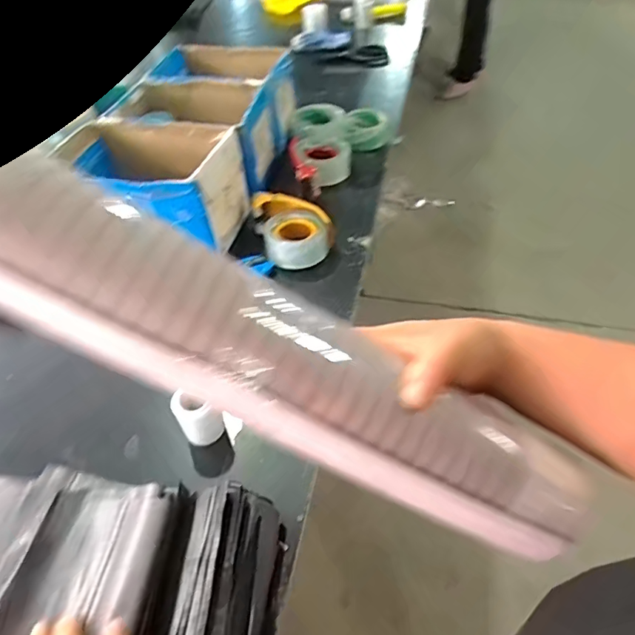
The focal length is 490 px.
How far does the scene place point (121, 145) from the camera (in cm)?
87.3

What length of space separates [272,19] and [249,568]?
1935mm

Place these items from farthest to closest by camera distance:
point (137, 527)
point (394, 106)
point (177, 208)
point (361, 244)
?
point (394, 106), point (361, 244), point (177, 208), point (137, 527)

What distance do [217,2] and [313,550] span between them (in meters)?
2.009

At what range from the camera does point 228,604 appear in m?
0.444

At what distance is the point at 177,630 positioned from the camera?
1.385ft

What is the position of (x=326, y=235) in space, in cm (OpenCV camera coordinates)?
(1.6, -13.8, 82.5)

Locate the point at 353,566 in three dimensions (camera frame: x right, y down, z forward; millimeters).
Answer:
(90, 622, 1218)

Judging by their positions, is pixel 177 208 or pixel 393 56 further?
pixel 393 56

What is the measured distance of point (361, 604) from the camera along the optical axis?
3.939ft

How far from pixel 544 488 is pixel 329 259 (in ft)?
1.861

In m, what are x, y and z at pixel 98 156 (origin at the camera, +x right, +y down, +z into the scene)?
(-0.389, -0.285, 0.863)

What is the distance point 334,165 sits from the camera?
38.73 inches

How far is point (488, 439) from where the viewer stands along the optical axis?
33.7 cm

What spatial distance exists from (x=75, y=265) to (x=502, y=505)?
11.74 inches

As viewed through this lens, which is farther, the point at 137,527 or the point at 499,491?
the point at 137,527

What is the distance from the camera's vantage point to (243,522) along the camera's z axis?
0.491 m

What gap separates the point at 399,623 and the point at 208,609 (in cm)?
93.7

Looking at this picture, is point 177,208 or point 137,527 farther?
point 177,208

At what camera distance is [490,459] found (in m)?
0.330

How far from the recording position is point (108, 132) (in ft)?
2.813

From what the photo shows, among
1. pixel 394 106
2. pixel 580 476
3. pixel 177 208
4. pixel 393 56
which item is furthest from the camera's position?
pixel 393 56

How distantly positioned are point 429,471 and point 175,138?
775mm
